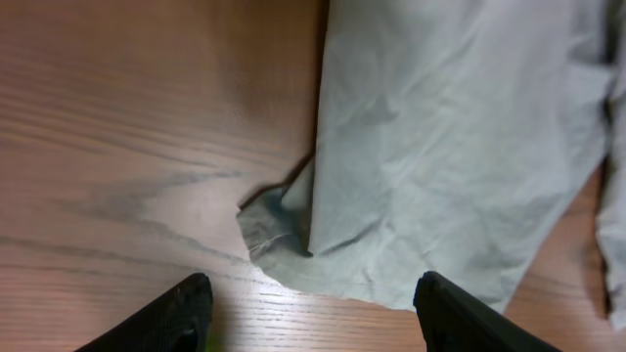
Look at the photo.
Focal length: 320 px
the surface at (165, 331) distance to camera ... 0.07 m.
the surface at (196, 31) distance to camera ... 0.20 m.
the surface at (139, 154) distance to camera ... 0.21 m.
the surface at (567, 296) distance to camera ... 0.32 m.
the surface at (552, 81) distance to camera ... 0.25 m.
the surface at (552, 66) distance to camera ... 0.25 m.
